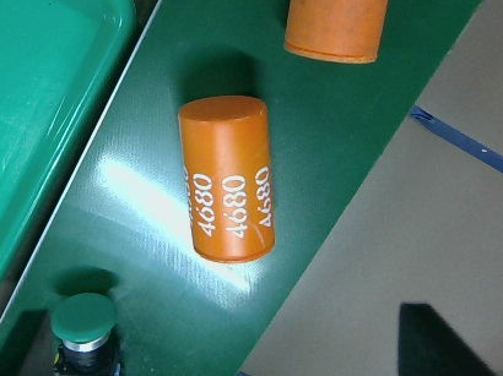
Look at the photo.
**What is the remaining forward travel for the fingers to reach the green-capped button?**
17.1 cm

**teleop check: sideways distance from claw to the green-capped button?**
Left by 6.8 cm

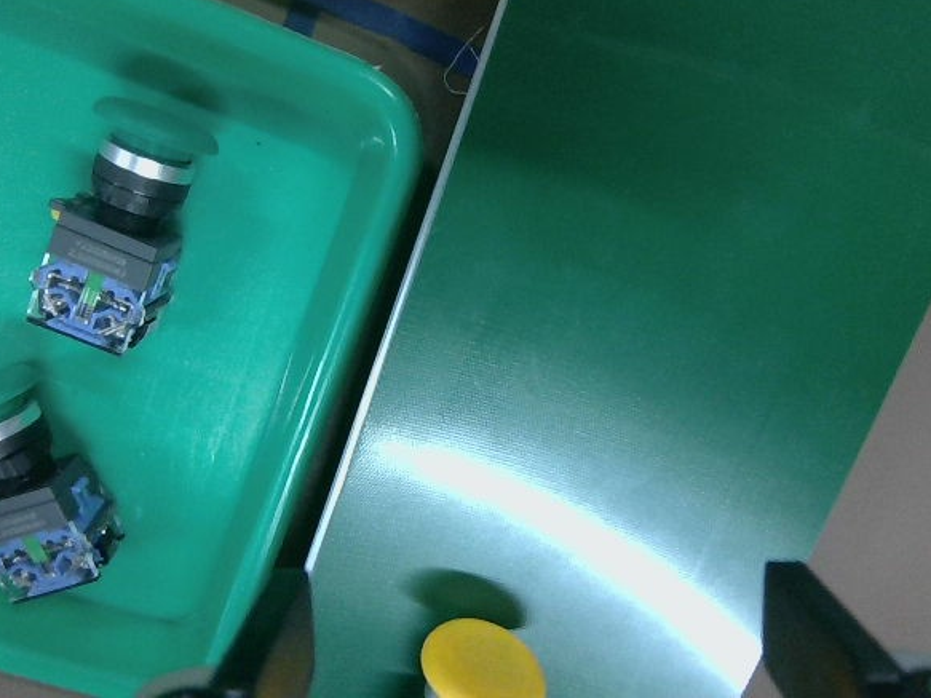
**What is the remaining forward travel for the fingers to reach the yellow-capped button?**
5.9 cm

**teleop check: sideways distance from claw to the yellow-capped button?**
Left by 1.4 cm

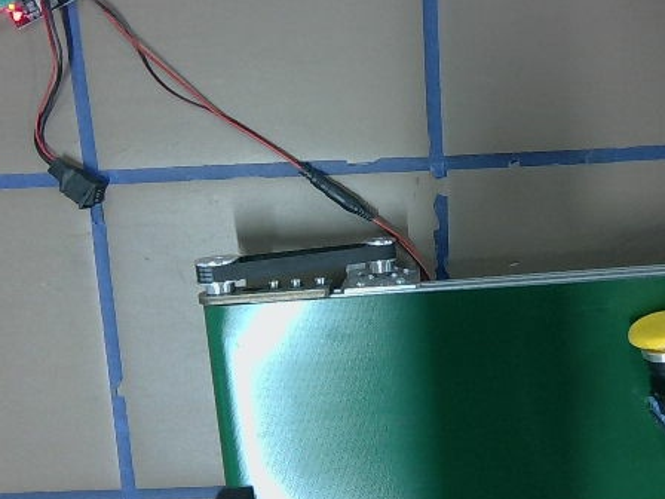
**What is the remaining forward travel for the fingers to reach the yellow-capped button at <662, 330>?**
25.4 cm

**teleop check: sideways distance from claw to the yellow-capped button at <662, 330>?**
Right by 13.9 cm

